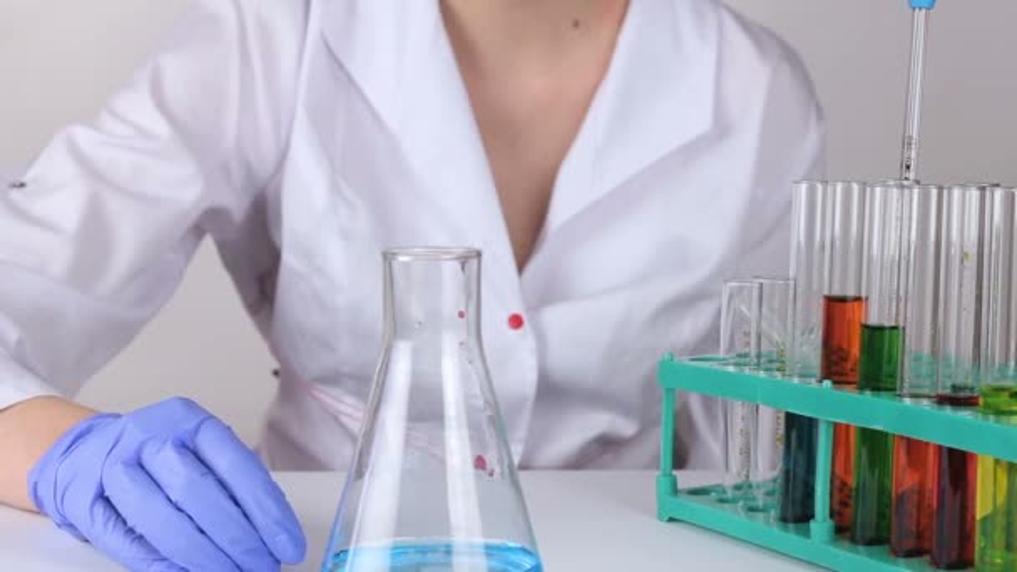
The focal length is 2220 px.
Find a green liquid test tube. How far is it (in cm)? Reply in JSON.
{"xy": [879, 360], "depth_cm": 91.6}
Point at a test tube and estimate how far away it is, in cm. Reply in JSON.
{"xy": [917, 367], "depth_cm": 91.5}
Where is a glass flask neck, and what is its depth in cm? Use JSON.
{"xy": [432, 295], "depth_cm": 79.7}
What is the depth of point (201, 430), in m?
0.93
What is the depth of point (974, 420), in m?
0.86
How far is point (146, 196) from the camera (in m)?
1.21
